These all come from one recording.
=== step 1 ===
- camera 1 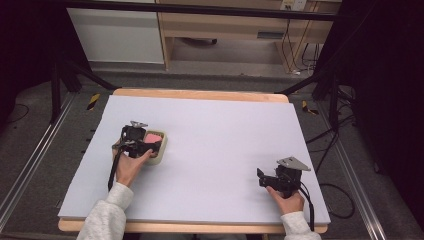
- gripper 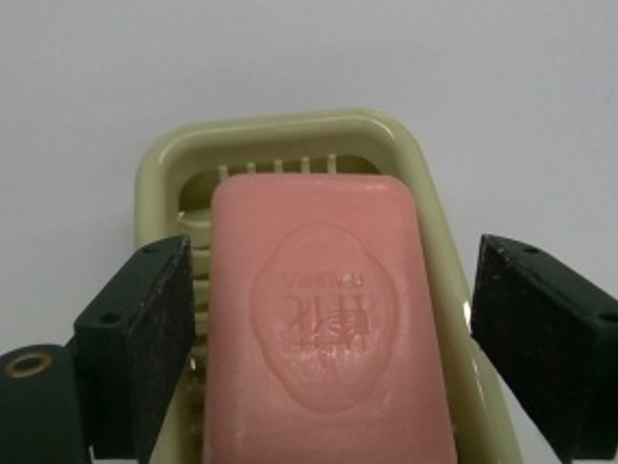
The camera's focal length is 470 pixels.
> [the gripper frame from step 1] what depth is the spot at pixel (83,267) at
5.9 inches
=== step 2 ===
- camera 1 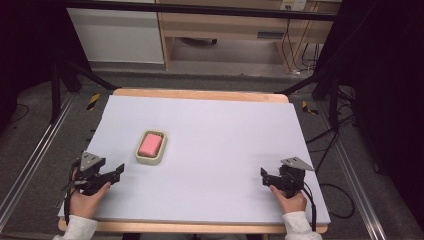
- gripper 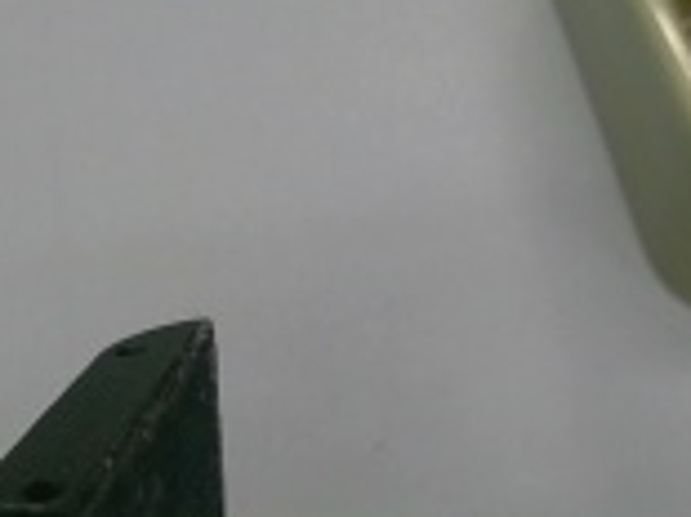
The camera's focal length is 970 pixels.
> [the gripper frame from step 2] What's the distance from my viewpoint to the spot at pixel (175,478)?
3.3 inches
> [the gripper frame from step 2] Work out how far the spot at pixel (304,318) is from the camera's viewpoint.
6.8 inches
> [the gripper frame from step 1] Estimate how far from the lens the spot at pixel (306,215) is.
4.4 inches
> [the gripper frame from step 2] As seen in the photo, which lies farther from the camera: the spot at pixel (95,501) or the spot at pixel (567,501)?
the spot at pixel (567,501)
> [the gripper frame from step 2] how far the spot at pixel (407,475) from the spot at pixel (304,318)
1.4 inches
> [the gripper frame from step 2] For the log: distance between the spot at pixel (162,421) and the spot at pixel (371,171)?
4.7 inches
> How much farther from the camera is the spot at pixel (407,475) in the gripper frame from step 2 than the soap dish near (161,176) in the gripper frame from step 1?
0.8 inches
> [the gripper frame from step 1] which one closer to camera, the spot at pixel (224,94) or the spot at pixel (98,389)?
the spot at pixel (98,389)
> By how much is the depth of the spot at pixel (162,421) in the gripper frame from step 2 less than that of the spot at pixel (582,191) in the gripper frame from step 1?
3.8 inches
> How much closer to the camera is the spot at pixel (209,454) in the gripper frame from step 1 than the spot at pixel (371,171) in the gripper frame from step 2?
4.1 inches
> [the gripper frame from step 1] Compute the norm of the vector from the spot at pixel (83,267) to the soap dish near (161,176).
1.8 inches
